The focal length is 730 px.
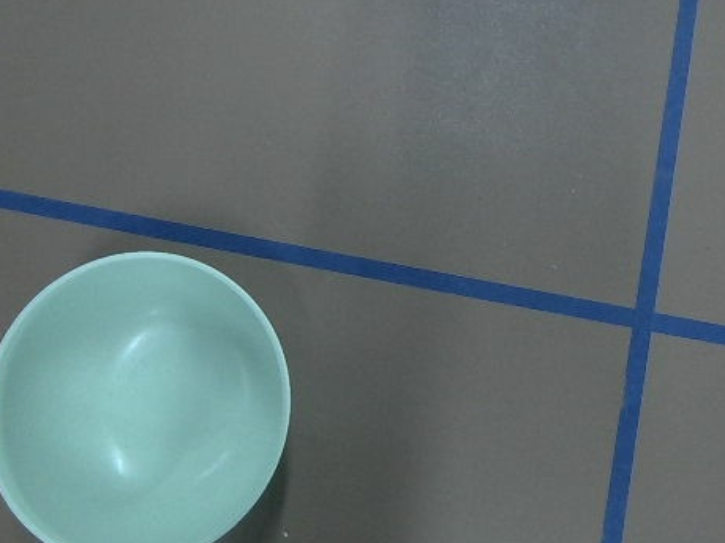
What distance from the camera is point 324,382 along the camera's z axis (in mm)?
383

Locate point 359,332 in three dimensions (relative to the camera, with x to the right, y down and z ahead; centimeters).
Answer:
(-0.1, 3.2, 38.4)

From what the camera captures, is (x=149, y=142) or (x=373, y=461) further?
(x=149, y=142)

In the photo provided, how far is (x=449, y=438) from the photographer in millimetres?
375

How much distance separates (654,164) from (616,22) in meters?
0.084

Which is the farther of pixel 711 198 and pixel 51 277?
pixel 51 277

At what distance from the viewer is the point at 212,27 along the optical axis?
410 mm

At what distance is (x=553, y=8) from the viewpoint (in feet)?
1.297

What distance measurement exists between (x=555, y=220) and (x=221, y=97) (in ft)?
0.639

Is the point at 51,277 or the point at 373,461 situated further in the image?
the point at 51,277

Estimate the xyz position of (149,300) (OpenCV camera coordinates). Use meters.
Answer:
(-0.104, 0.014, 0.367)

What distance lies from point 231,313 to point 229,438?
67 mm

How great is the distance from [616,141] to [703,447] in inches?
6.51

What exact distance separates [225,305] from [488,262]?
137 mm

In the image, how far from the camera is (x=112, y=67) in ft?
1.352

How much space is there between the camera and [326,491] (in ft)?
1.235

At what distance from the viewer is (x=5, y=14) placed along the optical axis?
42.1 cm

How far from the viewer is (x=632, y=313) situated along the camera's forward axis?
374 mm

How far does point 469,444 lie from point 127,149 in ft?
0.795

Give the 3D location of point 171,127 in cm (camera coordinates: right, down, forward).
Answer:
(-10.5, -8.0, 40.5)

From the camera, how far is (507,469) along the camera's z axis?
1.215 feet
